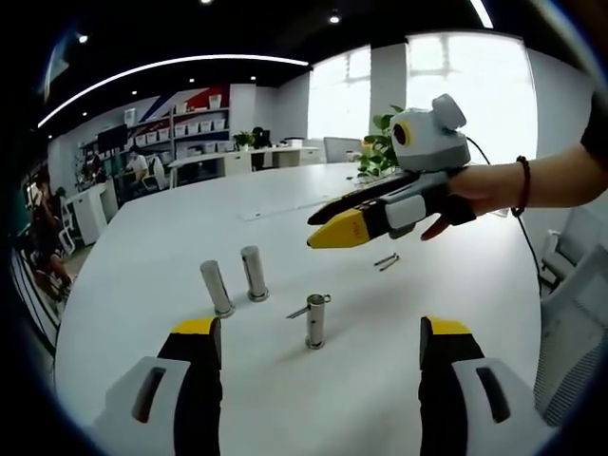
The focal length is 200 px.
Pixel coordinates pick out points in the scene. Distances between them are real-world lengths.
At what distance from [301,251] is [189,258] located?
7.54 inches

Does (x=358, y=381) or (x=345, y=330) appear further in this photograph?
(x=345, y=330)

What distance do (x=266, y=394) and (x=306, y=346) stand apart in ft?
0.206

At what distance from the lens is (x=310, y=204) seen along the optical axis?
52.5cm

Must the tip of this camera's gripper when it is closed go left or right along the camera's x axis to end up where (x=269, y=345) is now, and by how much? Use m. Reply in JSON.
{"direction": "left", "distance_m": 0.048}

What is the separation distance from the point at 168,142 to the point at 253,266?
17.515 ft

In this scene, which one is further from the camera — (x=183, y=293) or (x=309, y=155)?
(x=309, y=155)

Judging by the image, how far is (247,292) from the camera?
0.233m

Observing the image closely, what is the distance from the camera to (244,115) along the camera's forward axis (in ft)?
14.969

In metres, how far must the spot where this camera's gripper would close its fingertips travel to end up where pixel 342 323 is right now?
0.092

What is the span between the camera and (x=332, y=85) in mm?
3300

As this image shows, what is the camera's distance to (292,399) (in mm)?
118

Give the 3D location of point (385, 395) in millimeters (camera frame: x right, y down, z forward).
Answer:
(57, 137, 118)

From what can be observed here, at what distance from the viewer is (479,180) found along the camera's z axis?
0.143 meters

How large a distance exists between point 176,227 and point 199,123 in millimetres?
5053

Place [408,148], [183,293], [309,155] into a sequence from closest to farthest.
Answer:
1. [408,148]
2. [183,293]
3. [309,155]

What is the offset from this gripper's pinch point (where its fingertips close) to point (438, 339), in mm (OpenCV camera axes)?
(55, -6, -42)

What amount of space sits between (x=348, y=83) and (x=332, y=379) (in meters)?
4.053

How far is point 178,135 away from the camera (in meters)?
3.639

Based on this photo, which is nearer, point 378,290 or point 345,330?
point 345,330

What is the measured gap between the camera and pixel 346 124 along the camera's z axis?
10.844 feet

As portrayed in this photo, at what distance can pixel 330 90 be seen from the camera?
3.384 metres

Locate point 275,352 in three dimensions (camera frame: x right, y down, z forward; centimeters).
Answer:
(-3.7, 11.3, 16.0)

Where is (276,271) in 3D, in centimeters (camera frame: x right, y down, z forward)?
(-5.5, 5.6, 27.3)

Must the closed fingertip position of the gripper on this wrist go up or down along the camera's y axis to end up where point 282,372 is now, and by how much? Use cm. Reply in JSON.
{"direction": "down", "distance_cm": 6.5}

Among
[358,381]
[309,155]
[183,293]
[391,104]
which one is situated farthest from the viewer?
[309,155]

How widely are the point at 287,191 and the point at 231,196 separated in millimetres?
185
